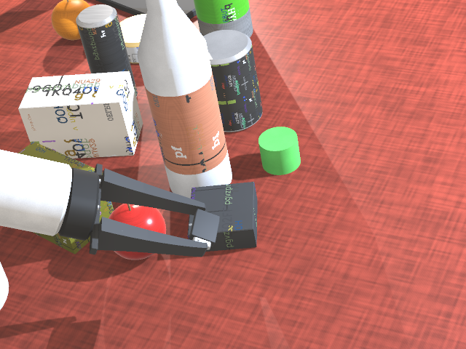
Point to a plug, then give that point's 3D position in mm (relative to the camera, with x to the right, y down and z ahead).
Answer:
[204,227], at (-27, 52, 960)

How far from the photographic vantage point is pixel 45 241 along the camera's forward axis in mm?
1142

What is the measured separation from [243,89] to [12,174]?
0.403 m

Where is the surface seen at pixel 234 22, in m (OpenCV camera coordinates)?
(0.003, -0.211, 1.380)

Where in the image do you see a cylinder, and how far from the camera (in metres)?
(279, 150), 1.146 metres

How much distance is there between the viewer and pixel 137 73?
1.386m

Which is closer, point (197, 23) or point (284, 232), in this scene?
point (284, 232)

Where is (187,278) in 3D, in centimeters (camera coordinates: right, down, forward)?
(-4.9, 11.1, 106.2)

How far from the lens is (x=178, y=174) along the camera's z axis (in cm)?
113.7

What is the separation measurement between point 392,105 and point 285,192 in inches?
7.93

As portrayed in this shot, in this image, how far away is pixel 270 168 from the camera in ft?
3.832

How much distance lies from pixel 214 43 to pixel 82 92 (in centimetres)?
17.3

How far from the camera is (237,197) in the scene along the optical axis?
110.7 cm

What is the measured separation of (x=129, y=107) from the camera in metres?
1.233

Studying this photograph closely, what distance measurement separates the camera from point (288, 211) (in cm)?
111.9

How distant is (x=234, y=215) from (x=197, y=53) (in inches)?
7.14

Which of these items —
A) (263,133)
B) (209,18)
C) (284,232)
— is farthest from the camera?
(209,18)

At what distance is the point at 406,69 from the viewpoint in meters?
1.296
